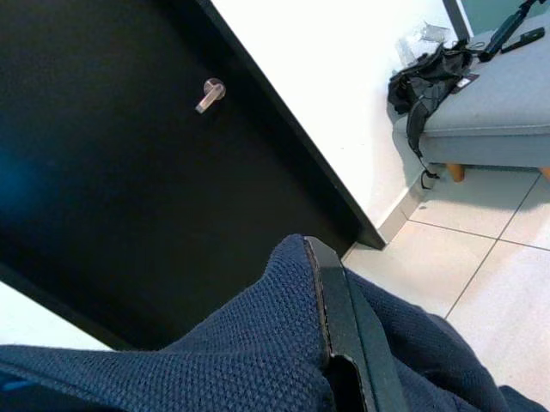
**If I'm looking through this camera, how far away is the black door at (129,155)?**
96.3cm

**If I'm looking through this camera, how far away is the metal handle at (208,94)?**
104.8cm

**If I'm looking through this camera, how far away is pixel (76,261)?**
92.0cm

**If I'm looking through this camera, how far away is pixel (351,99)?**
117.5cm

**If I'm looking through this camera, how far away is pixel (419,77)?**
113.4cm

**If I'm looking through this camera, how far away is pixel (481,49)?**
115.5cm

